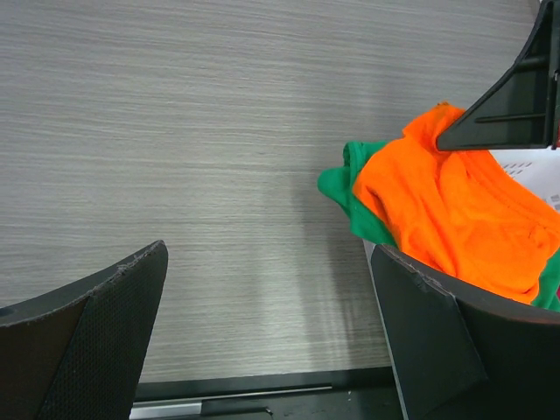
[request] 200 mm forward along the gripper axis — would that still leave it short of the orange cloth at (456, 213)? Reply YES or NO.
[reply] NO
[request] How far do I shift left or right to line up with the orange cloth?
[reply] right: 151 mm
